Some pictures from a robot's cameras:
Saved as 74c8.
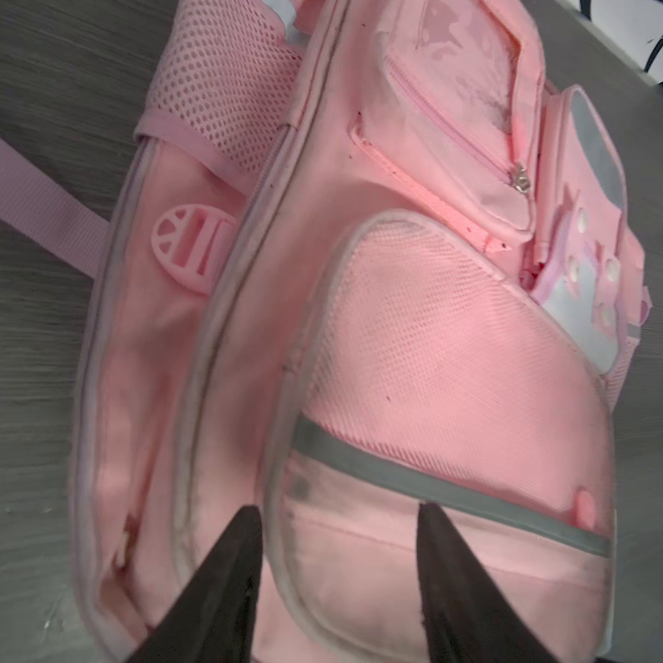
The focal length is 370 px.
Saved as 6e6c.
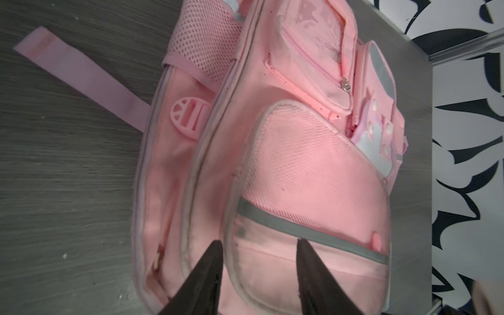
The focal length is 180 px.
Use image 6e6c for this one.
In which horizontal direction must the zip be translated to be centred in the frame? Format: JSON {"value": "left"}
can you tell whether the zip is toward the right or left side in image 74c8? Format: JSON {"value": "right"}
